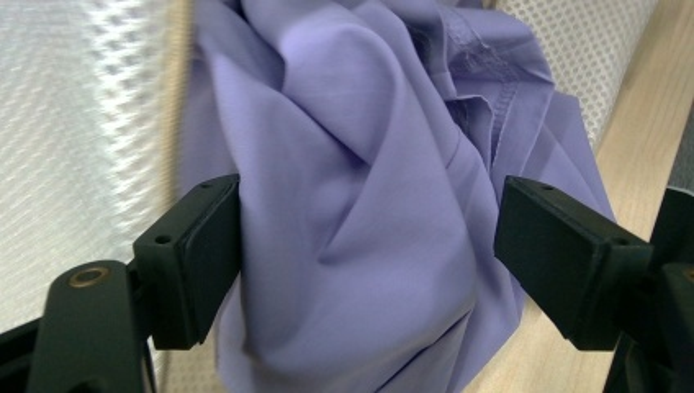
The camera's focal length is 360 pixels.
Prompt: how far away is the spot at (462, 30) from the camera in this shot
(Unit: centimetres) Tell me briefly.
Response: Roughly 11.8 cm from the viewpoint.

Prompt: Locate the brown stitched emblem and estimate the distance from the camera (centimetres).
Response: I can't find the brown stitched emblem in this picture.

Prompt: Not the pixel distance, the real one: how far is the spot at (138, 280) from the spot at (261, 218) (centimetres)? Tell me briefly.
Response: About 2.9 cm, straight-line.

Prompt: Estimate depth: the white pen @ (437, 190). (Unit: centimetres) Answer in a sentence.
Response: I can't find the white pen in this picture.

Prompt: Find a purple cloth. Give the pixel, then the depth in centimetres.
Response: (352, 164), 10.1 cm

